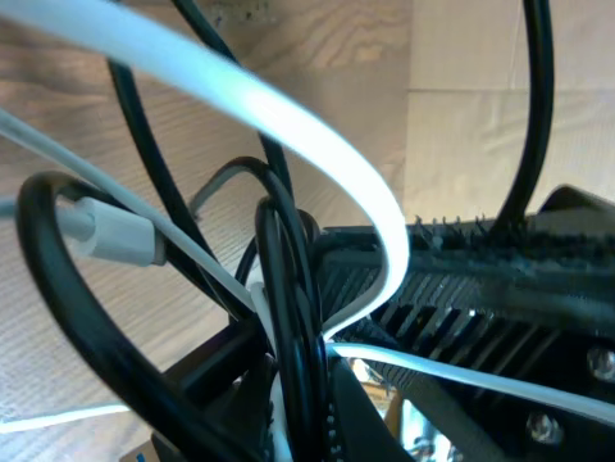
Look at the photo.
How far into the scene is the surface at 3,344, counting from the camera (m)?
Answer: 0.191 metres, roughly.
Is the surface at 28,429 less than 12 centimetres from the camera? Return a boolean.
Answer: False
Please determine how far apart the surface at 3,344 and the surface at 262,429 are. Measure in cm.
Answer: That's roughly 18.6 centimetres.
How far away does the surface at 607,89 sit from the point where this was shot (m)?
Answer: Roughly 0.641 metres from the viewpoint.
